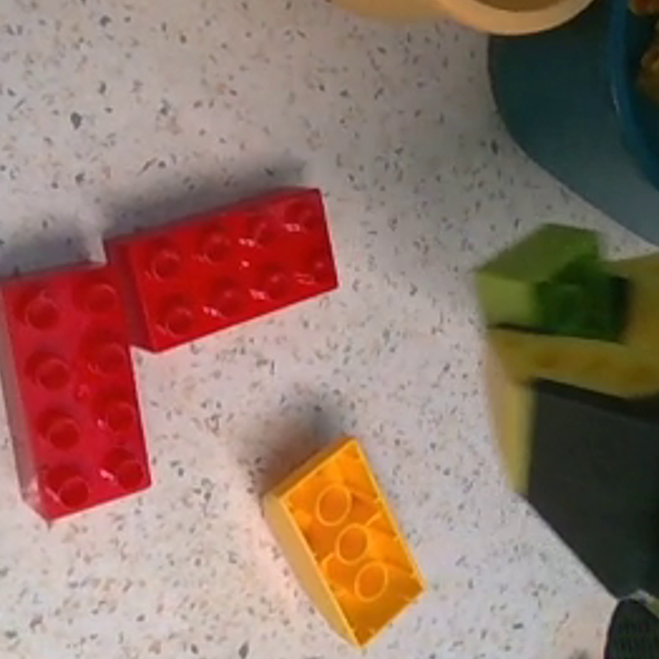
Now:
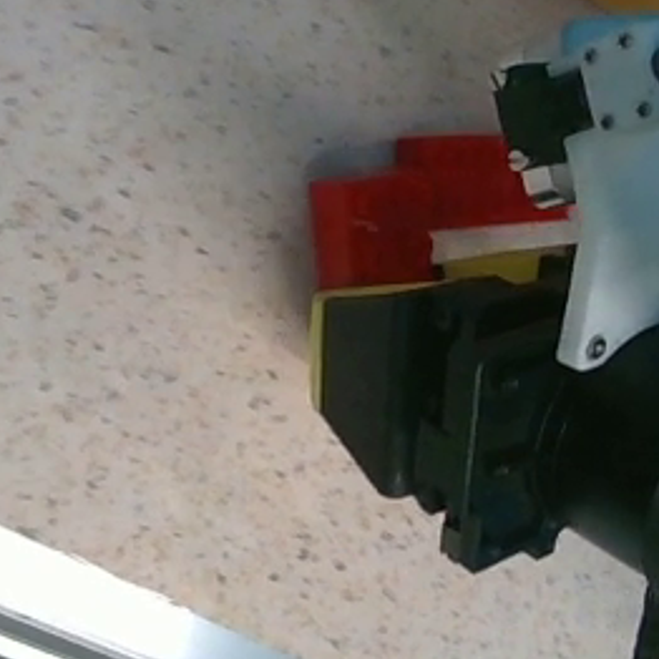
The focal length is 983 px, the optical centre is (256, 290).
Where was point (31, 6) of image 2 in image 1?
out of view
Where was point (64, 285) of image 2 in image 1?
out of view
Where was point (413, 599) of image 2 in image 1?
out of view
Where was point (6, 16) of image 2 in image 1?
out of view
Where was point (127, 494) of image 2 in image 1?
out of view
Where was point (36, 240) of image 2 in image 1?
out of view
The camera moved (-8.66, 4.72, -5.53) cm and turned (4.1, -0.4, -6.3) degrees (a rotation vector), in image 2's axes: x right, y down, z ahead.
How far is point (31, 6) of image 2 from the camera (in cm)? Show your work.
Same point in image 1: out of view, so can't triangulate
Depth by eye ≈ 27.0 cm
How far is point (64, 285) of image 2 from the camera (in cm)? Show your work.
Same point in image 1: out of view, so can't triangulate
Depth by eye ≈ 28.2 cm
